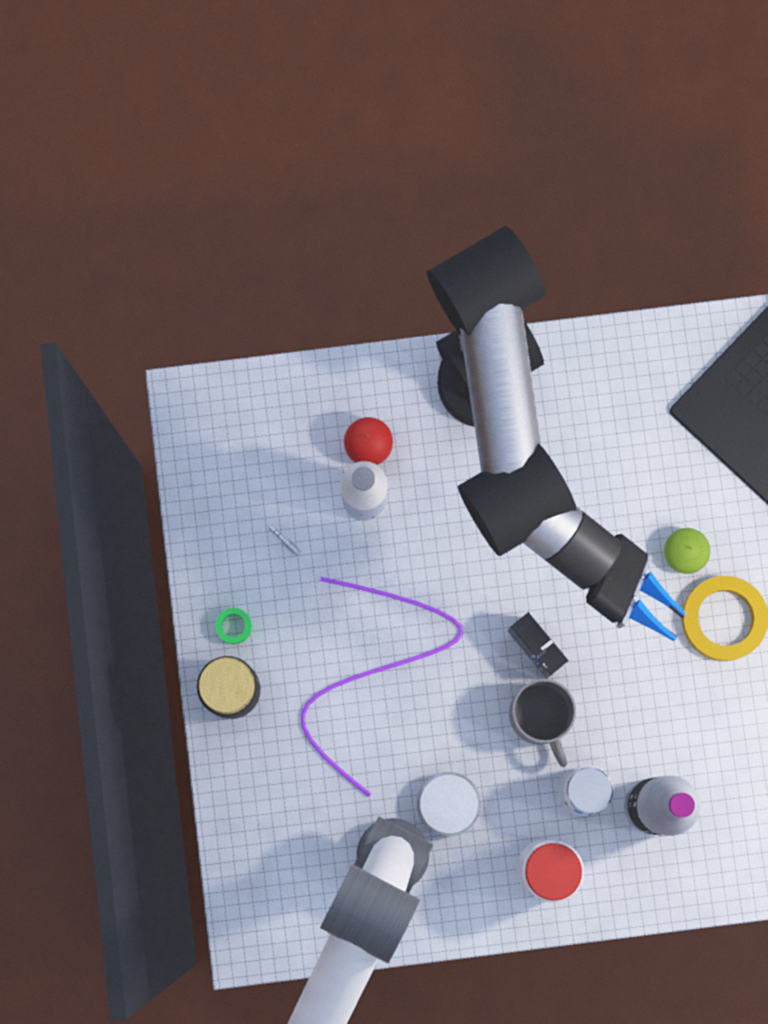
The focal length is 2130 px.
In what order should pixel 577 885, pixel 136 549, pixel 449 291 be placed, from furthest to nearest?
1. pixel 136 549
2. pixel 577 885
3. pixel 449 291

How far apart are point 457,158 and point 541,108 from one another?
0.179m

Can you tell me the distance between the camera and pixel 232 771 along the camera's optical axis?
2888 mm

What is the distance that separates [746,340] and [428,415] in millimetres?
453

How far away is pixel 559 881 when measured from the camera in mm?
2719

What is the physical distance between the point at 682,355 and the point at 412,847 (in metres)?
0.783

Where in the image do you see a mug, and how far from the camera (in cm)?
[543, 715], 289.4 cm

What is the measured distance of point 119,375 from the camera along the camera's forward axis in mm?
3792

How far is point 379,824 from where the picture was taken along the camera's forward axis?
2.762 meters

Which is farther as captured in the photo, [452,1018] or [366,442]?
[452,1018]

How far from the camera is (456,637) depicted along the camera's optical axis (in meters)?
2.908

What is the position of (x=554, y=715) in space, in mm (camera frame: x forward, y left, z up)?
(2894, -231, -276)

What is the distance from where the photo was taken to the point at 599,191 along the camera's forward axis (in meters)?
3.839

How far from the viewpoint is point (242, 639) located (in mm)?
2894

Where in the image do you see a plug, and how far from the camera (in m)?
(286,542), 2.920 m

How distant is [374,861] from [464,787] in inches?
15.52

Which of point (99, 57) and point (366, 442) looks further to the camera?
point (99, 57)

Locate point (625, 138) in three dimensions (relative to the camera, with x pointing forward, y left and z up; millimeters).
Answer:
(3853, -436, 674)

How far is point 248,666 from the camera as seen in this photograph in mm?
2825
